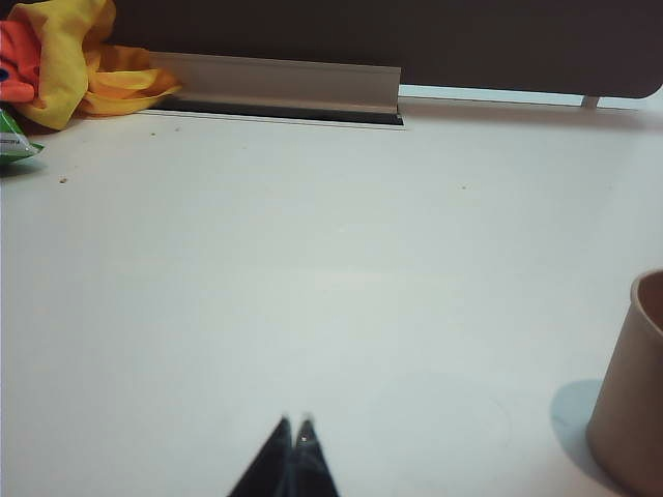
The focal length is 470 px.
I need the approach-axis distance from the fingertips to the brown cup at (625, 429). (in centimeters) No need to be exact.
9

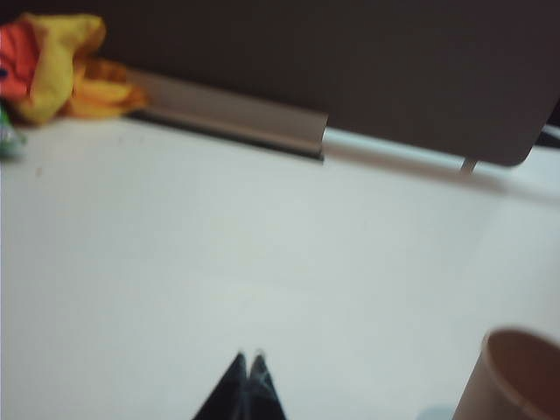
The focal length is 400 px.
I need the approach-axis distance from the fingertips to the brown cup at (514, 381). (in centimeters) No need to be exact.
11

